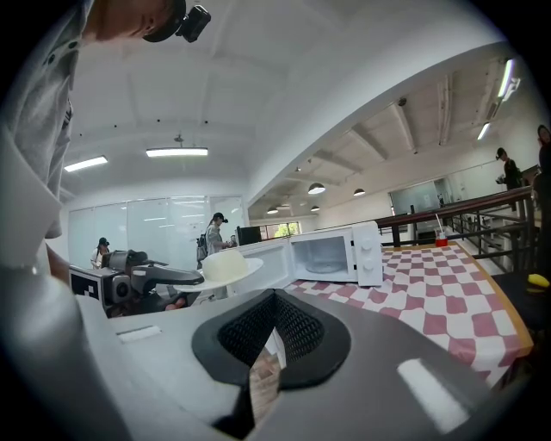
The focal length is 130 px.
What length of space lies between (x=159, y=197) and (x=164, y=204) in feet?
0.773

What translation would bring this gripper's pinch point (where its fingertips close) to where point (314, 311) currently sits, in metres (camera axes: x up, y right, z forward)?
(-0.003, 0.032, -0.035)

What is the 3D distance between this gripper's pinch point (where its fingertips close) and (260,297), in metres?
0.016

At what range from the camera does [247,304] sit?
0.082 meters

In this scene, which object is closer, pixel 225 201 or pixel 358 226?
pixel 358 226

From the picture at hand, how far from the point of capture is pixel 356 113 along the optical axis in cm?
103.8

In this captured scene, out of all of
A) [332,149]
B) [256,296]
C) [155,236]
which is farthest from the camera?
[332,149]

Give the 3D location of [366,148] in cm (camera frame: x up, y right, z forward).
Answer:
(267.9, 327.3, 376.3)

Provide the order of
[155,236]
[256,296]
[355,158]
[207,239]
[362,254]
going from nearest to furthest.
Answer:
1. [256,296]
2. [362,254]
3. [207,239]
4. [155,236]
5. [355,158]

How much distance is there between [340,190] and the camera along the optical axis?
5.612 m

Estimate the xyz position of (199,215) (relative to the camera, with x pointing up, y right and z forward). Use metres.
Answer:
(0.179, -1.961, 3.065)

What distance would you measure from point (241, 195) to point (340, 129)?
2964mm

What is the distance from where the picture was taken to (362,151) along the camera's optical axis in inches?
154.57

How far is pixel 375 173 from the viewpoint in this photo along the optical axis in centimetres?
441.1

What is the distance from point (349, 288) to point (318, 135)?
1.769m

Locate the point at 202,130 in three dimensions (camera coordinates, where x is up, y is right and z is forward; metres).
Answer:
(2.159, -1.703, 2.434)

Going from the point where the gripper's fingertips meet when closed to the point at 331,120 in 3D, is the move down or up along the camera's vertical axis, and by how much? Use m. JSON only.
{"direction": "up", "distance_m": 1.320}

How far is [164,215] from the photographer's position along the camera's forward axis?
2663 mm

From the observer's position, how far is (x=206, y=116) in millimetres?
2156

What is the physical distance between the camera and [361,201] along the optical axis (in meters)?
4.939

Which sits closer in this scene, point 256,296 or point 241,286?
point 256,296

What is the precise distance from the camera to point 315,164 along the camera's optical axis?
431.6 cm

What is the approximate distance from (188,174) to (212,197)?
0.950 metres

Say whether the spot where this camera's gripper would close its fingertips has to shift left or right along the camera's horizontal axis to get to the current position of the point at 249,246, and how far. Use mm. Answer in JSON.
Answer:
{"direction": "left", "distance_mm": 105}

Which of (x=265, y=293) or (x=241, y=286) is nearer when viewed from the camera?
(x=265, y=293)

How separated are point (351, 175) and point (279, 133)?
4522 mm

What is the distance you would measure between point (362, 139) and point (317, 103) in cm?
303.7
